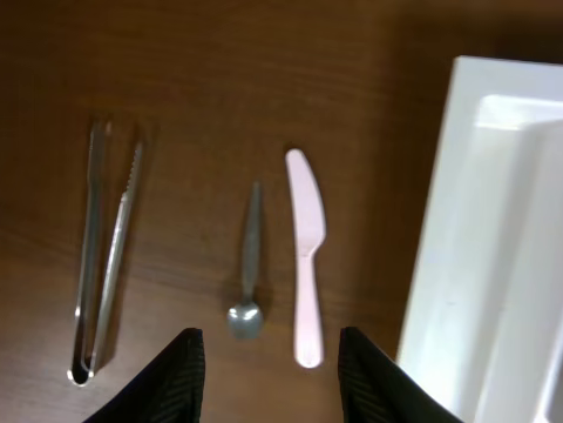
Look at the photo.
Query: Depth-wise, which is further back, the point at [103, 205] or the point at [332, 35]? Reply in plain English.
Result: That's the point at [103, 205].
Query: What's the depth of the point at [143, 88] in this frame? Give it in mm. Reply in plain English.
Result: I'd estimate 298 millimeters.
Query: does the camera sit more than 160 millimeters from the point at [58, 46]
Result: Yes
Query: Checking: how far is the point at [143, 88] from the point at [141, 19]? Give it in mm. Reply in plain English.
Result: It comes to 52 millimeters.
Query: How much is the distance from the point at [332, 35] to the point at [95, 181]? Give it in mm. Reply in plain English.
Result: Just about 221 millimeters.
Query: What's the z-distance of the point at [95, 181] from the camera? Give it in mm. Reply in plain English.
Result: I'd say 316 millimeters.
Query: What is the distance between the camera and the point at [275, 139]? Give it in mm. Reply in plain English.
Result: The camera is 290 millimeters from the point at [275, 139].
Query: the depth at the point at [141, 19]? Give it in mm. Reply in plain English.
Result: About 290 millimeters.
